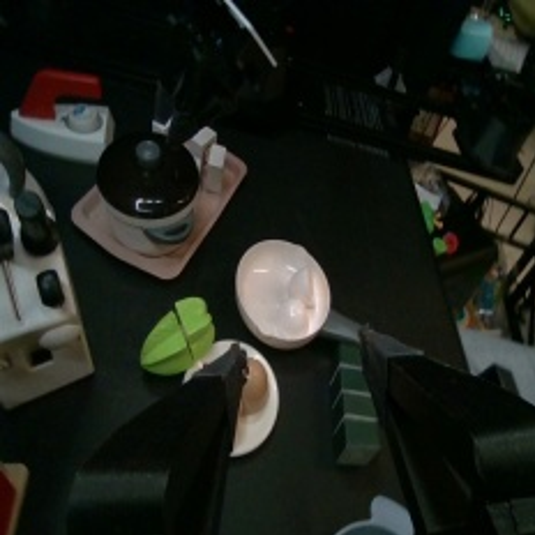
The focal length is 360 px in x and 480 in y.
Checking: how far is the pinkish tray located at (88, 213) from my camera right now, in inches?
16.7 inches
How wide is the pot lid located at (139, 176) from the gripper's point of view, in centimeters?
10.3 centimeters
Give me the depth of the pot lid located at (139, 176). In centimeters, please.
37.9 centimeters
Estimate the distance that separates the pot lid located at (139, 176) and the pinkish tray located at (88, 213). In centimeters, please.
9.3 centimeters
